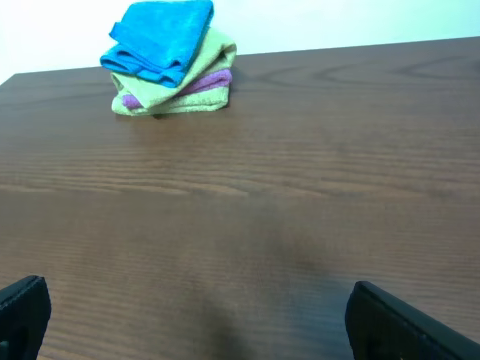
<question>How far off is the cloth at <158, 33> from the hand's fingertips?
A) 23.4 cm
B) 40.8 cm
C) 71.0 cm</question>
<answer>B</answer>
